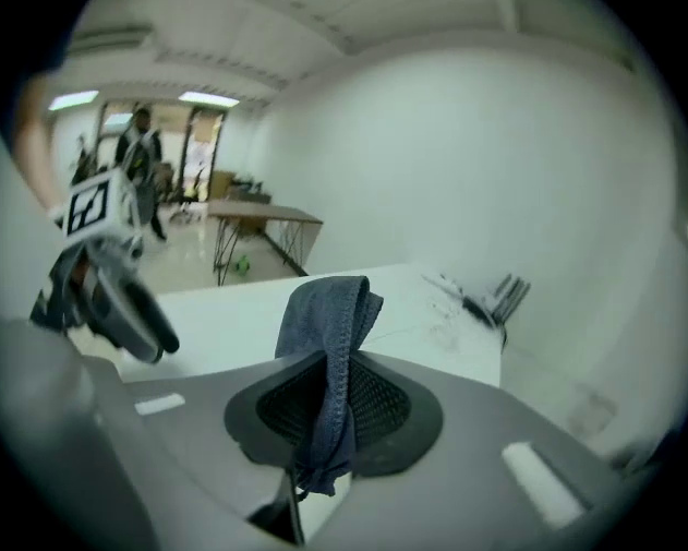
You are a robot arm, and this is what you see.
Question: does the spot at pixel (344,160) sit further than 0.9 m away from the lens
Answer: yes

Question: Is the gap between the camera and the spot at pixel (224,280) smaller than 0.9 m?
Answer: no

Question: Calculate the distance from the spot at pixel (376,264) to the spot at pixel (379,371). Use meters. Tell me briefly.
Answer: Somewhere around 1.14 m.

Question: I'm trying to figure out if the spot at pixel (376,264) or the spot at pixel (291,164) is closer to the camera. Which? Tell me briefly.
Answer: The spot at pixel (376,264) is nearer.

